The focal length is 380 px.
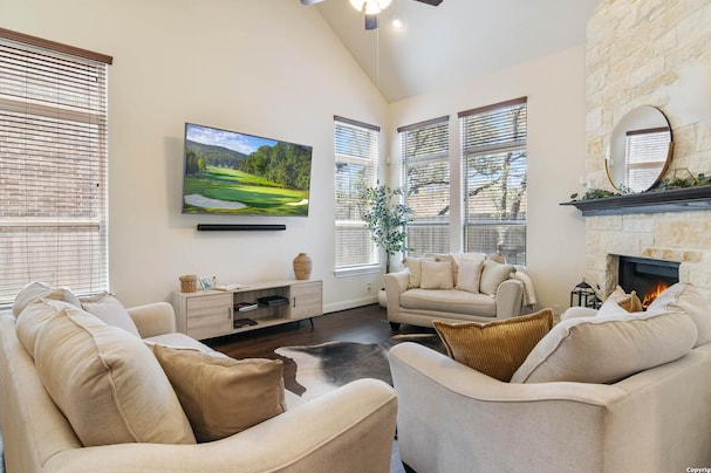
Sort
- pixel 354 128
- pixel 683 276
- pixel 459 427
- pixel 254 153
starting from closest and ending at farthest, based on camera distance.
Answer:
1. pixel 459 427
2. pixel 683 276
3. pixel 254 153
4. pixel 354 128

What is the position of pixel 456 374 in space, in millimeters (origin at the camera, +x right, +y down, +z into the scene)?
(378, 514, 1419)

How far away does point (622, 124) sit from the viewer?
3.39m

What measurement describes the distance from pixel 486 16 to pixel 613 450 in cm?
443

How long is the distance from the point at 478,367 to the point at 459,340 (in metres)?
0.13

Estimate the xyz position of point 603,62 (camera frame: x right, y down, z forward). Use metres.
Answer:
(2.40, -1.68, 3.60)

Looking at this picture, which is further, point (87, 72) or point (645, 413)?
point (87, 72)

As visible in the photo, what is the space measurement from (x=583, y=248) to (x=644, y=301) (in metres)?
0.77

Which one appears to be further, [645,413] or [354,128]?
[354,128]

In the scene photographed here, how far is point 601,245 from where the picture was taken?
3.68 metres

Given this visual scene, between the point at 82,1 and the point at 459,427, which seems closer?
the point at 459,427

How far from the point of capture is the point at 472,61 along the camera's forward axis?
4695mm

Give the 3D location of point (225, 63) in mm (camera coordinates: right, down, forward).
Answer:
(-1413, -1881, 4127)

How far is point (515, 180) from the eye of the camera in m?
4.62

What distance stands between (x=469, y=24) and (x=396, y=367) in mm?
4188

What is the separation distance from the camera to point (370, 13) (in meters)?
3.07

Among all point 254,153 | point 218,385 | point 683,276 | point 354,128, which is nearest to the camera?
point 218,385

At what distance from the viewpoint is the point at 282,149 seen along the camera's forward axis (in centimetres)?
440

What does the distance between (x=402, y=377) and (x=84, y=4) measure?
397 centimetres

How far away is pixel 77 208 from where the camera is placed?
3.30 metres

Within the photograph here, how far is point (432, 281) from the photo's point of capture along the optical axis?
4428mm

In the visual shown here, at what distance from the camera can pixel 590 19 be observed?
3702 millimetres

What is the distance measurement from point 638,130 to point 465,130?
7.01 feet
